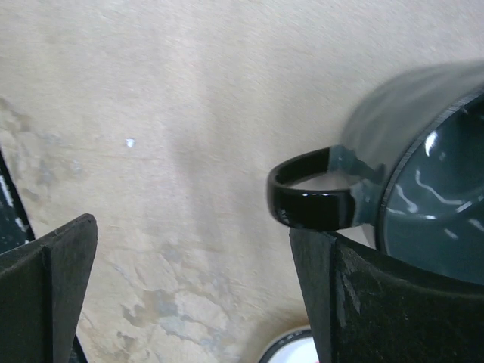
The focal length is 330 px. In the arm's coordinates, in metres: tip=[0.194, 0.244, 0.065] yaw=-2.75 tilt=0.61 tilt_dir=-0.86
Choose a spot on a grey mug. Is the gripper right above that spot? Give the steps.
Grey mug: at (430, 151)
Where the gripper would land: (213, 182)
Offset right in the image ≈ 0.112 m
Offset up in the image ≈ 0.027 m
Image right, in the arm's axes = (cos(yaw), sin(yaw)) = (cos(-2.75), sin(-2.75)) = (-0.924, -0.382)
Image up, in the arm's axes = (-sin(yaw), cos(yaw)) = (0.382, -0.924)
Move = offset right × image right + offset up × image up = 0.112 × (-0.924, -0.382) + 0.027 × (0.382, -0.924) = (-0.093, -0.068) m
New position = tip + move = (0.194, 0.244) + (-0.093, -0.068) = (0.101, 0.176) m
Length of the move = √((-0.093)² + (-0.068)²) = 0.115 m
Lined up (within 0.02 m)? 0.115 ≥ 0.02, so no
